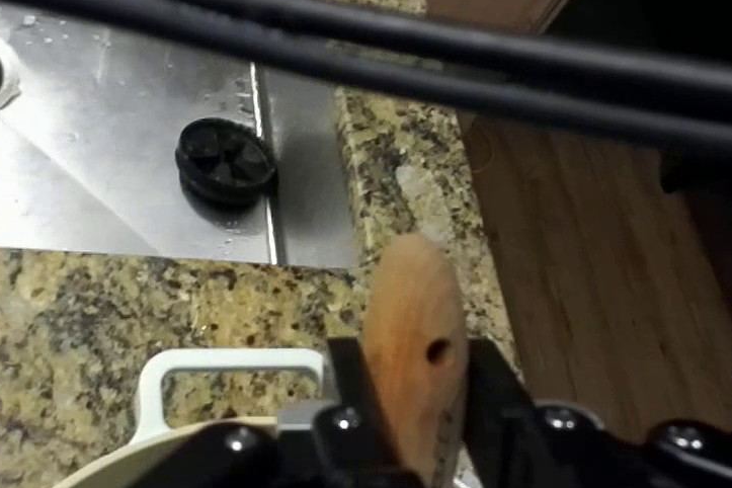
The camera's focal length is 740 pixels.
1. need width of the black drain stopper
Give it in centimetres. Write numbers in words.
nine centimetres
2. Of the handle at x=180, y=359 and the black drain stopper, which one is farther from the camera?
the black drain stopper
